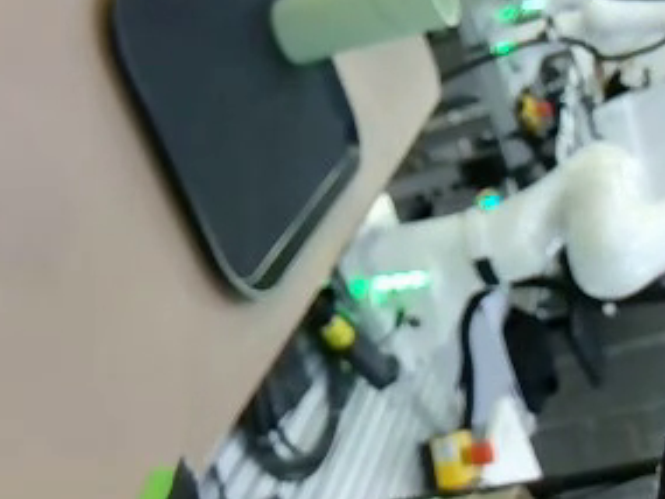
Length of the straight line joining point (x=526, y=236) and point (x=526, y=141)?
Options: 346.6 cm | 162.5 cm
162.5 cm

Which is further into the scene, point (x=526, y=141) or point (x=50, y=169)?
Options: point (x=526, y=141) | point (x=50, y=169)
point (x=526, y=141)

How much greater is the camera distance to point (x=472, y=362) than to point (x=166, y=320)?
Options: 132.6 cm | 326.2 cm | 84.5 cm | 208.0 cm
84.5 cm

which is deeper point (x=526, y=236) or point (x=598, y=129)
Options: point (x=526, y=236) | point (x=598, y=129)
point (x=598, y=129)

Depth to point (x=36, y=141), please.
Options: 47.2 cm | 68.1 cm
47.2 cm

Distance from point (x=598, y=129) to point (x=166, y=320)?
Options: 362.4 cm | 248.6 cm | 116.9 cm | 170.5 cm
248.6 cm

